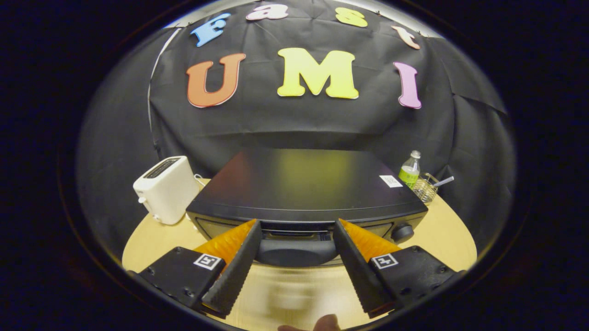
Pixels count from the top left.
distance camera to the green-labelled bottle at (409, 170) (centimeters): 33
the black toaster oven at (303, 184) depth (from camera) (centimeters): 20
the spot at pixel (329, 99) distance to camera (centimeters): 54
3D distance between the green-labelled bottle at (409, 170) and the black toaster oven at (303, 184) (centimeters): 32
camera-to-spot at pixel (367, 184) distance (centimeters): 20
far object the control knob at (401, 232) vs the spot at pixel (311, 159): spot at pixel (311, 159)
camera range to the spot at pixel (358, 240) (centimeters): 10
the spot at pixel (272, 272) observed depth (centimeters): 23
